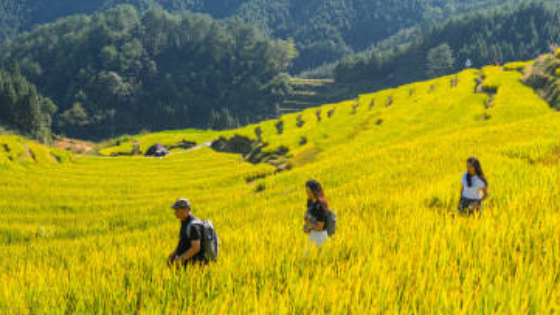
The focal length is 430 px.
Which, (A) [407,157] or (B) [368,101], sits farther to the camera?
(B) [368,101]

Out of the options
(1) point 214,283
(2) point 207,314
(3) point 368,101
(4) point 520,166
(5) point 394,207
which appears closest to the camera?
(2) point 207,314

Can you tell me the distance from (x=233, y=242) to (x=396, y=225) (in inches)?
110

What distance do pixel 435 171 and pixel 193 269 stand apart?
1492 centimetres

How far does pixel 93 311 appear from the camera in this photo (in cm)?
419

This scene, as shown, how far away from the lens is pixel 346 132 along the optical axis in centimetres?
4569

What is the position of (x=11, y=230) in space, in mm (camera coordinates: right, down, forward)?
(-12336, 3396, 18006)

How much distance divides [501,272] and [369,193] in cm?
1065

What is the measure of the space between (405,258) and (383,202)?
6.38 metres

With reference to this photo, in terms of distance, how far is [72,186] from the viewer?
3284 cm

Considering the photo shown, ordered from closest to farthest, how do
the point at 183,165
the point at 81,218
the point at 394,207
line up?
1. the point at 394,207
2. the point at 81,218
3. the point at 183,165

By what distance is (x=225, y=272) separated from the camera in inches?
194

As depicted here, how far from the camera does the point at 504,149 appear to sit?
19.9 metres

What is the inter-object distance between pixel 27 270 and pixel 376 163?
1918 cm

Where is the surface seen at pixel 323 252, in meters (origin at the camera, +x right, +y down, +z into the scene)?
(0.53, 1.24, 5.85)

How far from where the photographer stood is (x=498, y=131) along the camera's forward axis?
28.0 meters

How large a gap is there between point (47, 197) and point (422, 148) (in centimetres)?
2436

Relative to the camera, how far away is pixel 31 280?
562cm

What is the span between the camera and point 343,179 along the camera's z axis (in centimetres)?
2142

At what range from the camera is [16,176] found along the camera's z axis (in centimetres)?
3134

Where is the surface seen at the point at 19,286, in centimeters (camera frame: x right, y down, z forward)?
(-344, 171, 521)

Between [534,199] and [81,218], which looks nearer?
[534,199]
